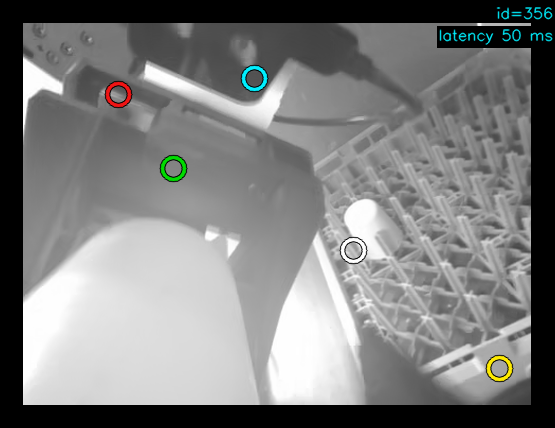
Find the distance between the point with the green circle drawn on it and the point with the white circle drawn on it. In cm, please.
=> 54.3 centimeters.
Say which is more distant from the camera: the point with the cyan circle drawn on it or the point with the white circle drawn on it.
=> The point with the white circle drawn on it.
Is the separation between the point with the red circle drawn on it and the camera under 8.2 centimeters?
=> Nope.
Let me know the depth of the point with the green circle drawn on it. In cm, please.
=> 11.7 centimeters.
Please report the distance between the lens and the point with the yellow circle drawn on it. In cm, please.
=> 36.8 centimeters.
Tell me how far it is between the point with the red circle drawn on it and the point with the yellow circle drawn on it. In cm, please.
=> 43.2 centimeters.
